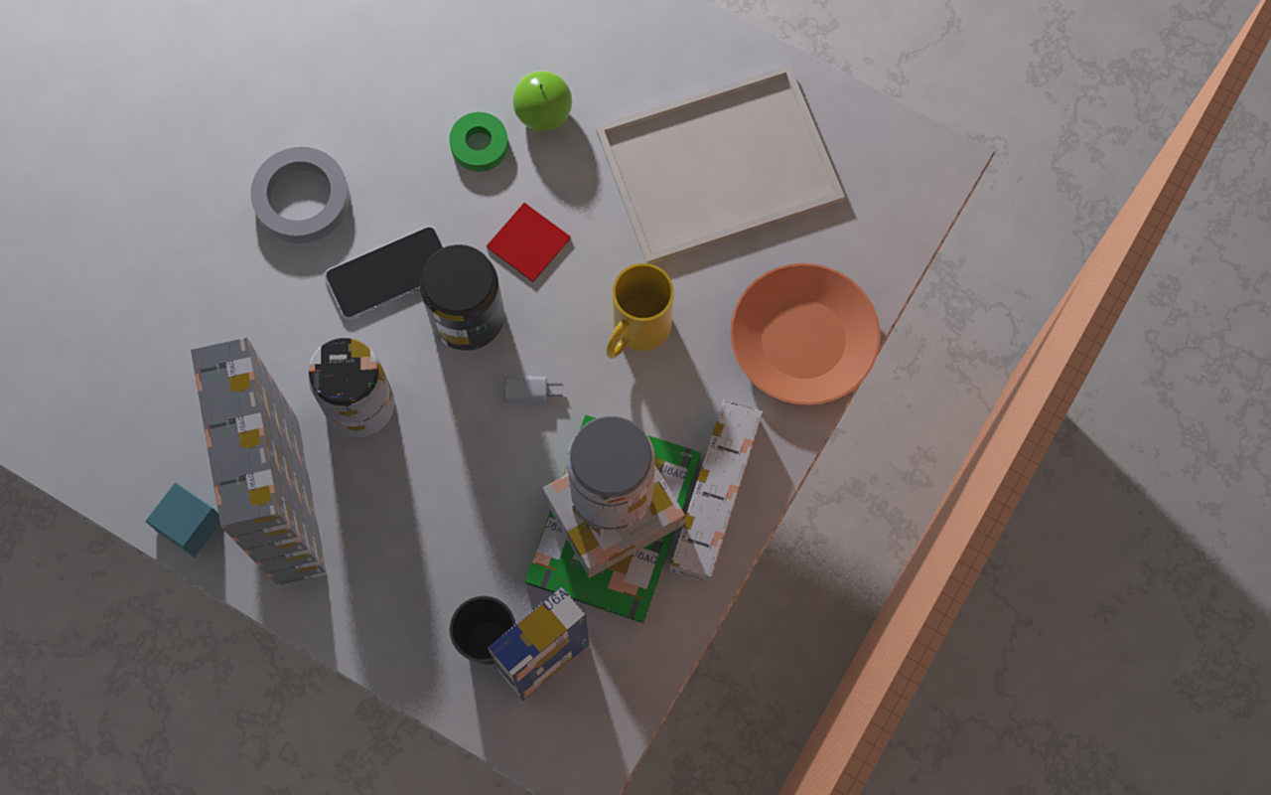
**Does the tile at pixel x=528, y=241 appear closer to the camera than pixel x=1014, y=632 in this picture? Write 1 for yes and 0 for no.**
1

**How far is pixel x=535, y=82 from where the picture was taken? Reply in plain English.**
Pixel x=535, y=82 sits about 2.10 meters away.

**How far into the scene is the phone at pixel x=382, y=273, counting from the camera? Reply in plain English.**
It's about 2.09 meters away.

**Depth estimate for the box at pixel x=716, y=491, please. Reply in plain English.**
1.99 meters from the camera.

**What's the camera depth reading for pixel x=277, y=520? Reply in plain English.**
It's about 1.74 meters away.

